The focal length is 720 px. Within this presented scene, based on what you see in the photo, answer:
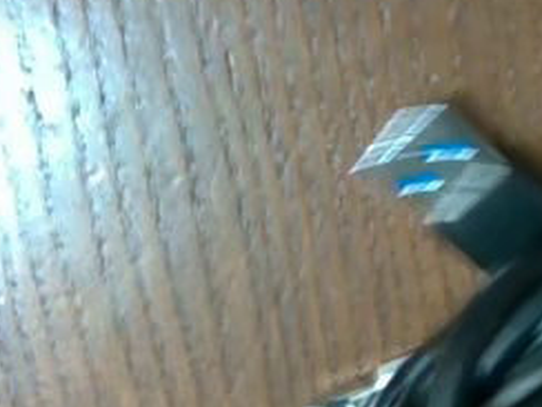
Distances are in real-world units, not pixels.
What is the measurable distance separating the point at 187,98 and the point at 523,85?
0.046 metres

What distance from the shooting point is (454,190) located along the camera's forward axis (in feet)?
0.331

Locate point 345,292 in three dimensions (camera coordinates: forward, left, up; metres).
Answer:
(0.106, -0.011, -0.013)

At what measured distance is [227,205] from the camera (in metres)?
0.106

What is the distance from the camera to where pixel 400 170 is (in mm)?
102

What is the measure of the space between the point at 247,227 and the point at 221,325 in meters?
0.015

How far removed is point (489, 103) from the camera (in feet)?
0.323

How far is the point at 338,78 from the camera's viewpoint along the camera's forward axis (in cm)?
10.0

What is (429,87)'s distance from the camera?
9.9cm

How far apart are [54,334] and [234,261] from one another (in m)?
0.028

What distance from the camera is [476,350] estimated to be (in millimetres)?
95

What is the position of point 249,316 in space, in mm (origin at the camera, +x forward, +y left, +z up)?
(109, 3, -17)

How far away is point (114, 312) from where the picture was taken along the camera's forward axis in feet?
0.364

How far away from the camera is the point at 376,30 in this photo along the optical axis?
0.098 meters

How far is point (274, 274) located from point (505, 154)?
38 mm

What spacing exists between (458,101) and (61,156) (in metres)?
0.055

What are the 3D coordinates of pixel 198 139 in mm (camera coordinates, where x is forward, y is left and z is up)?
(105, 9, 9)

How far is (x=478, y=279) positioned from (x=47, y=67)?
6.6 cm
